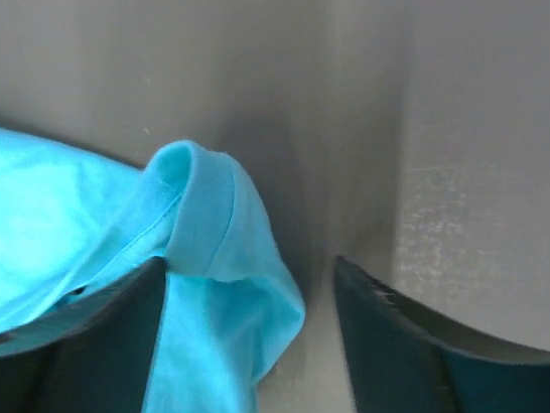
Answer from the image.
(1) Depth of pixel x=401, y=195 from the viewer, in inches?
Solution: 5.6in
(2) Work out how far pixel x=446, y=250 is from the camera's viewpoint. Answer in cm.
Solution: 14.5cm
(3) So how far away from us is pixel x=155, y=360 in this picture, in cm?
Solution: 13.9cm
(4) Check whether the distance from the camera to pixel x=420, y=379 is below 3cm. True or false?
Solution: false
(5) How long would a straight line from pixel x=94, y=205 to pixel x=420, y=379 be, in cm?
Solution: 12.8cm
